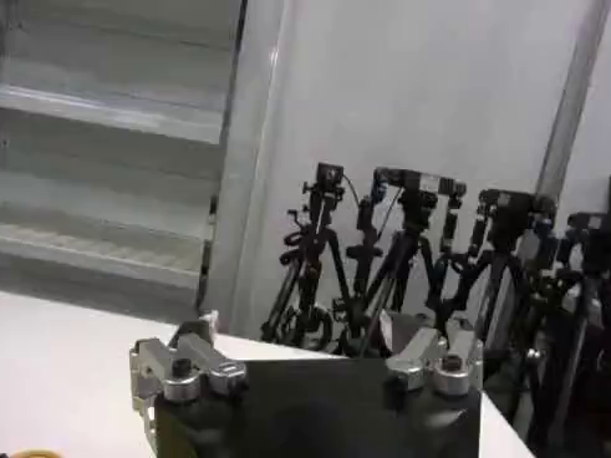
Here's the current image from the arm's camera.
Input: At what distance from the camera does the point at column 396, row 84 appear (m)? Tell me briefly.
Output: Maybe 1.48 m.
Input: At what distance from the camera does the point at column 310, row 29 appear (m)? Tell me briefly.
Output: Maybe 1.44 m.
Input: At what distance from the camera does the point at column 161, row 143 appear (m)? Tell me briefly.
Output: Maybe 1.33 m.
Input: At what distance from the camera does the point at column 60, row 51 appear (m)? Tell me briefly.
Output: Maybe 1.33 m.
